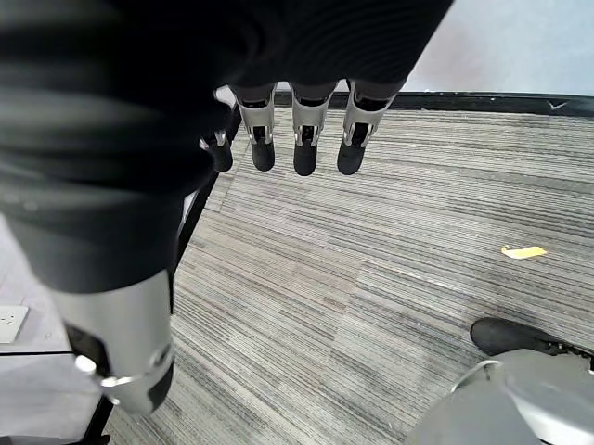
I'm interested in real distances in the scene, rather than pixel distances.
Operator: Length of the straight line joining the spot at (79,327) and the spot at (195,417)? Reply in plain English.
Robot: About 78.5 centimetres, straight-line.
Operator: Measure how far the spot at (320,259) and the spot at (355,359) are from each other. Reply in plain English.
Robot: Just about 22.2 centimetres.
Operator: Please report the distance between the lens and the spot at (320,259). Reply in plain English.
Robot: Around 68.5 centimetres.
Operator: How distant is the spot at (428,354) from the spot at (259,52)? Reply in plain English.
Robot: Close to 60.2 centimetres.
